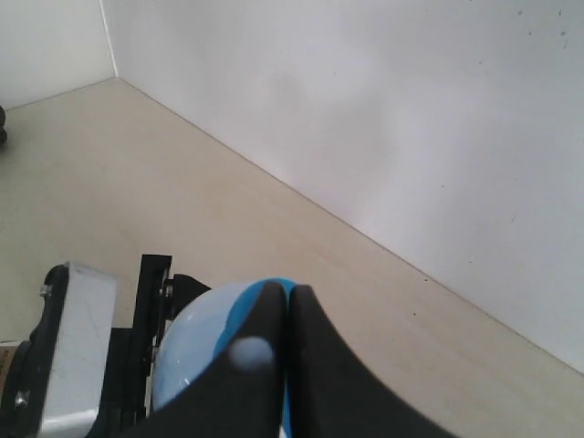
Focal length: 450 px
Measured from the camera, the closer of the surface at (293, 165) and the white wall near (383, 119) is the white wall near (383, 119).
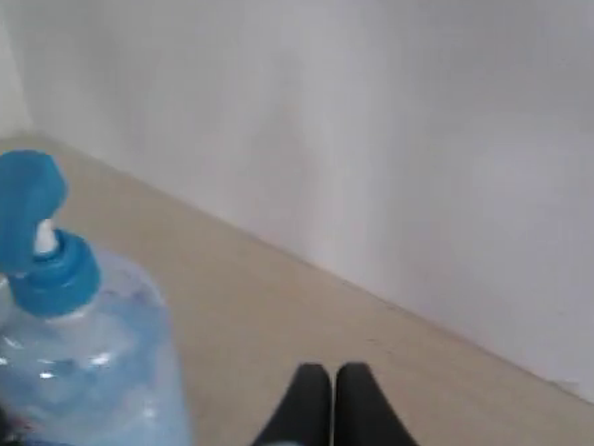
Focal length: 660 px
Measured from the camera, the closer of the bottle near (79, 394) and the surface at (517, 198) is the bottle near (79, 394).
